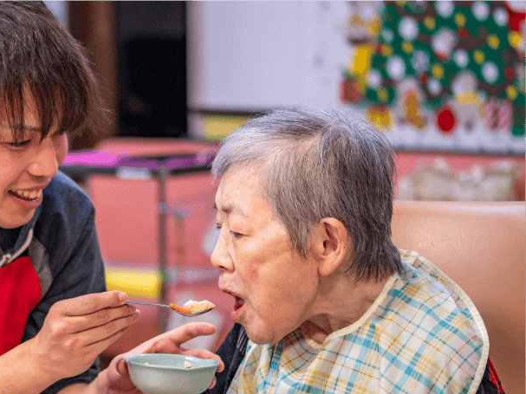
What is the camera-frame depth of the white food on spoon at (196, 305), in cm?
199.0
